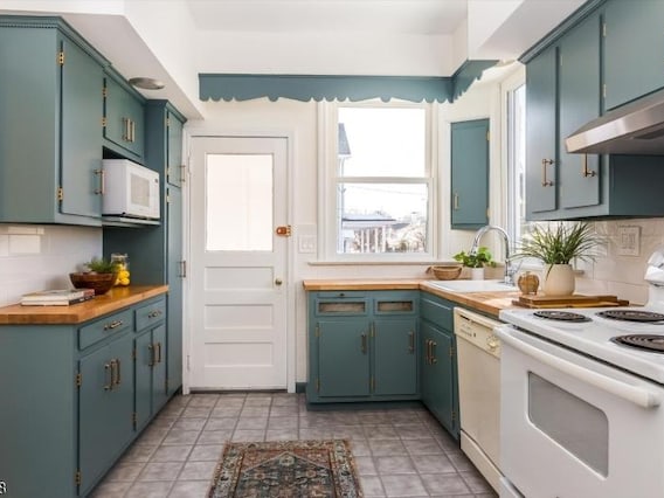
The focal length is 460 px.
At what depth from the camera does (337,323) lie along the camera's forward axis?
328 cm

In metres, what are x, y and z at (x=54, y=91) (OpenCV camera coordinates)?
(-1.24, -0.70, 2.01)

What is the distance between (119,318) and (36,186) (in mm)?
779

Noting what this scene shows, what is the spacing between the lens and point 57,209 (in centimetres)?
204

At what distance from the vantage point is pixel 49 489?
1868 mm

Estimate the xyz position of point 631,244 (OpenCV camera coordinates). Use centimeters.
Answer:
(135, -2, 212)

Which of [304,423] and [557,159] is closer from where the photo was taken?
[557,159]

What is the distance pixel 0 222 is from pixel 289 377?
2.38 meters

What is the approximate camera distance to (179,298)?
356 cm

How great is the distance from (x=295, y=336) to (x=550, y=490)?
2.48 meters

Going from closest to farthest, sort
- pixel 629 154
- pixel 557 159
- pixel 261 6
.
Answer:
pixel 629 154, pixel 557 159, pixel 261 6

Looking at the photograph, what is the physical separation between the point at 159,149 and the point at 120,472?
2091 millimetres

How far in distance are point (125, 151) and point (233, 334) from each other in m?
1.65

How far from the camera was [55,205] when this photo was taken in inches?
79.2

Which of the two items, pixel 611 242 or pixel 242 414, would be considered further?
pixel 242 414

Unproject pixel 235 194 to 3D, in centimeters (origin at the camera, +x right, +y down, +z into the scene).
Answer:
(-79, -45, 374)

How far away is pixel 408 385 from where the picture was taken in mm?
3327

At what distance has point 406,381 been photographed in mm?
3325

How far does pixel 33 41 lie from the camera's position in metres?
1.98

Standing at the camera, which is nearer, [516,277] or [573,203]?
[573,203]

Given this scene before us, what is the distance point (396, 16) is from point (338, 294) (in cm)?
200

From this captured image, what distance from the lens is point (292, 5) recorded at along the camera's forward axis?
3.05 metres

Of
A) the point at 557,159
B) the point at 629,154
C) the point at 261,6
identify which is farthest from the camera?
the point at 261,6
